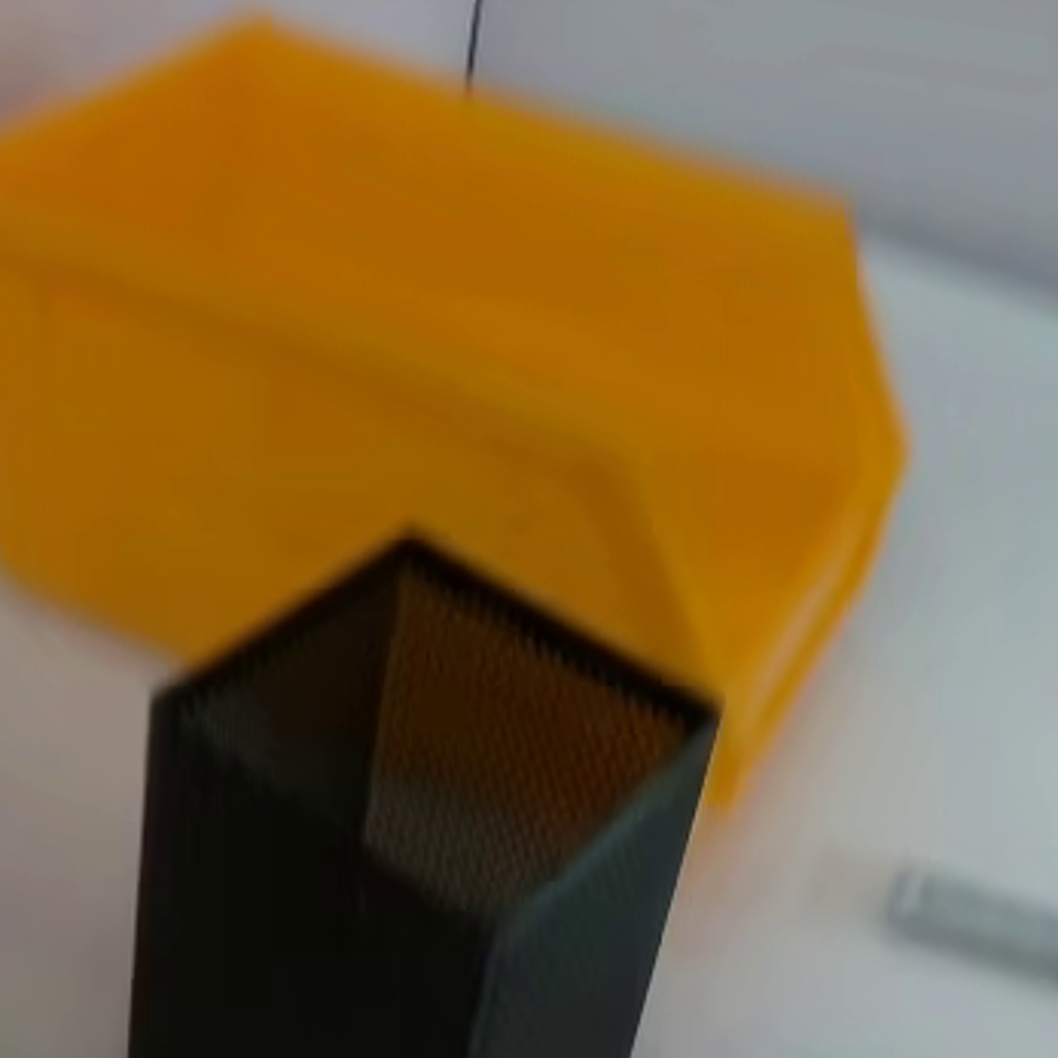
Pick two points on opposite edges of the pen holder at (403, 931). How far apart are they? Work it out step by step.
True span ≈ 9.5 cm
Edges: (140, 848), (676, 884)
Span in the image = √((676 − 140)² + (884 − 848)²) = 537 px
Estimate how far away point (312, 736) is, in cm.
35.3
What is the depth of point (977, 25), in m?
0.708
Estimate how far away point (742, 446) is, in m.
0.507
